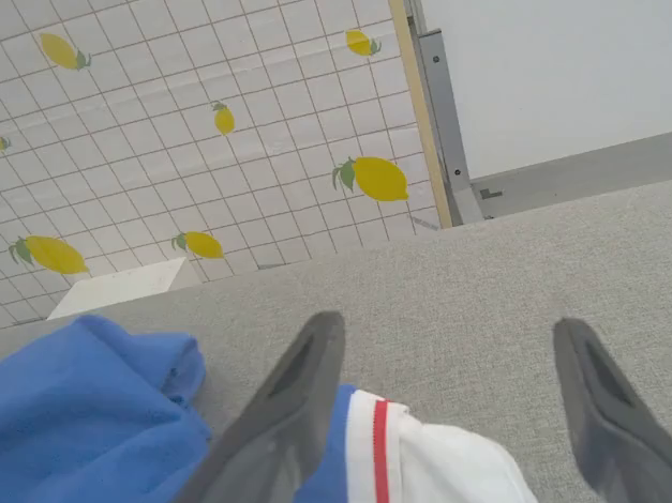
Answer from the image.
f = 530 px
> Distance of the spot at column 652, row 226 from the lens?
322 millimetres.
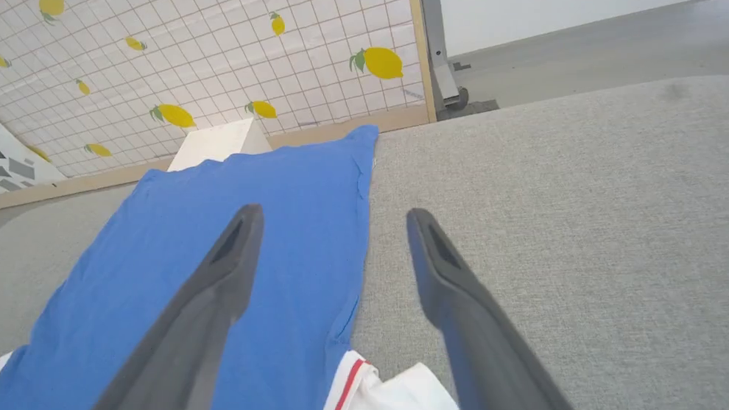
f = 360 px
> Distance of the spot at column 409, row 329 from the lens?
258 millimetres.
